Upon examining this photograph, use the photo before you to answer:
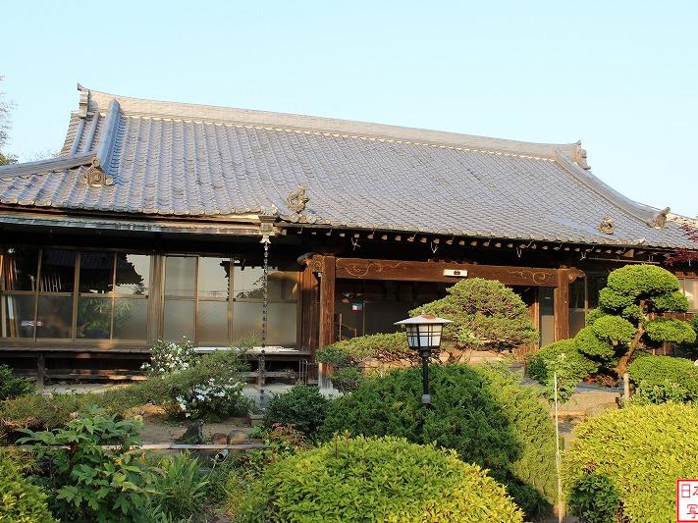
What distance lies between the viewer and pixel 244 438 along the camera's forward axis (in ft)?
22.1

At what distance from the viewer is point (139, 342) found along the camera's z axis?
10.9m

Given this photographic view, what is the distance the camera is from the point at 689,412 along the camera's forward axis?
15.5ft

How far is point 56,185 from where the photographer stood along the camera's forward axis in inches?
401

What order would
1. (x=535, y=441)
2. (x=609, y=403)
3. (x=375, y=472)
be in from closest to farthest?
(x=375, y=472) < (x=535, y=441) < (x=609, y=403)

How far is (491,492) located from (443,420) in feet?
4.33

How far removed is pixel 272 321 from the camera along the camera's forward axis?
38.9 feet

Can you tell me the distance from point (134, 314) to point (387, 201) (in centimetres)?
506

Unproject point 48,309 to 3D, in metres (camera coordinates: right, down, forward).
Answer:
(-5.00, 0.80, 10.65)

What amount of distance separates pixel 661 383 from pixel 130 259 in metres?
8.39

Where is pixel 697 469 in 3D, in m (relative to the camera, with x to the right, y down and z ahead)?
(2.29, 1.37, 4.25)

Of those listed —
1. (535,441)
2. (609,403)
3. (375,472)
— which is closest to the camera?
(375,472)

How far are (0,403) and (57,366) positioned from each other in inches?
196

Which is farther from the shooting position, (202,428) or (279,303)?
(279,303)

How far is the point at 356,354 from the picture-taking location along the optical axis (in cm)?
802

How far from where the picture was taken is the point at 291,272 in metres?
12.1

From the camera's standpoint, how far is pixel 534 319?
1374cm

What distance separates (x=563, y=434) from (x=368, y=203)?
18.7 ft

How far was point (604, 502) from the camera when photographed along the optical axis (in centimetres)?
445

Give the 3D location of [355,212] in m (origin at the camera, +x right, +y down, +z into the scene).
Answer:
(0.12, -0.85, 11.08)

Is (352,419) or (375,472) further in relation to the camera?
(352,419)

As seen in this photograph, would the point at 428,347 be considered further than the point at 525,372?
No

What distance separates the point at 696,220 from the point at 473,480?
14.2 metres
